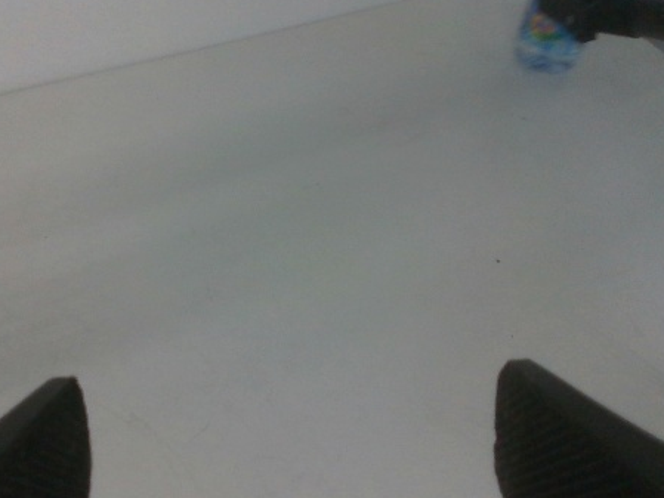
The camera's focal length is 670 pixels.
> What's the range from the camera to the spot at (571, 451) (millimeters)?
It's about 97mm away.
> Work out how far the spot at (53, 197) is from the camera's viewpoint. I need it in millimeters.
It's roughly 532mm from the lens.
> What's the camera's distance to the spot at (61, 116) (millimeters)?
The depth is 599mm.
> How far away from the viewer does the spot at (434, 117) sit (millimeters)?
Roughly 667mm.
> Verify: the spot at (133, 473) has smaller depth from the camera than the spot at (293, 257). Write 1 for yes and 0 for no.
1
